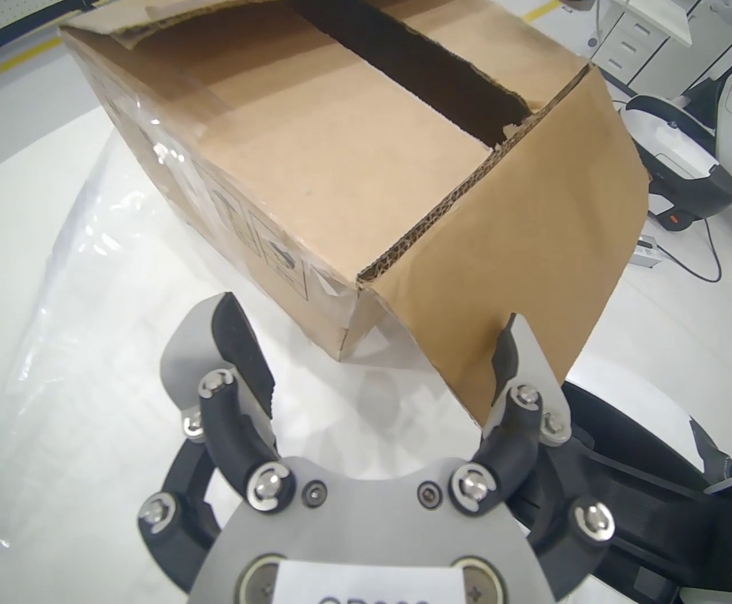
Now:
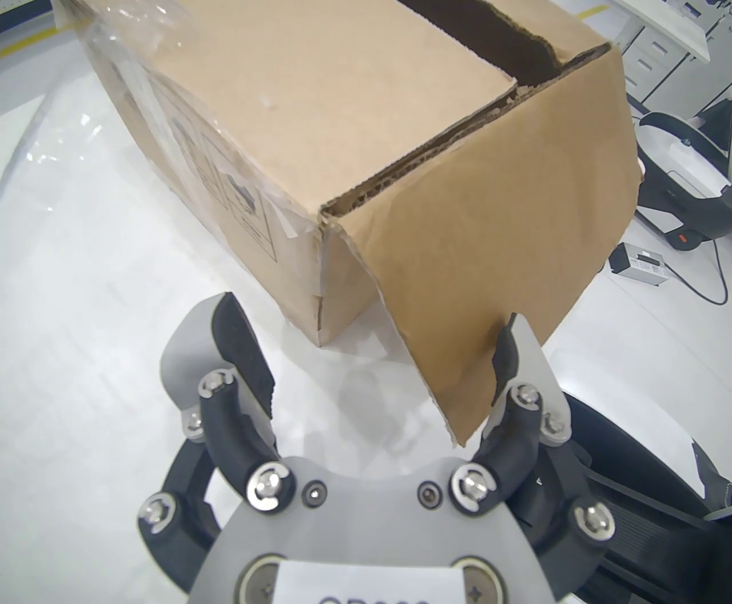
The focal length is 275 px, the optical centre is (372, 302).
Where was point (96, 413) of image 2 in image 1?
[145, 436]
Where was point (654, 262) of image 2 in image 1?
[647, 245]
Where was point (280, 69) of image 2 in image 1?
[308, 151]
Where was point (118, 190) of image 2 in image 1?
[138, 226]
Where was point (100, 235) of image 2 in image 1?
[128, 271]
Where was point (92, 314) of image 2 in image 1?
[130, 346]
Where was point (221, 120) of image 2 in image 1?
[269, 206]
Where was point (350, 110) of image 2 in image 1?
[369, 185]
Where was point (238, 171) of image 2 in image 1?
[284, 243]
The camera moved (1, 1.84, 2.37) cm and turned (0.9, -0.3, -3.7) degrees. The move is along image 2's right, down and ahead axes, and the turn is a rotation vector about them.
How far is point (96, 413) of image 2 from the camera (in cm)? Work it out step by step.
Match in image 1: (145, 436)
Lens distortion: too large to triangulate
Estimated depth ≈ 17.7 cm
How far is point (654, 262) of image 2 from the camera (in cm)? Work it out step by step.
Match in image 1: (647, 245)
Lens distortion: too large to triangulate
Estimated depth ≈ 113.9 cm
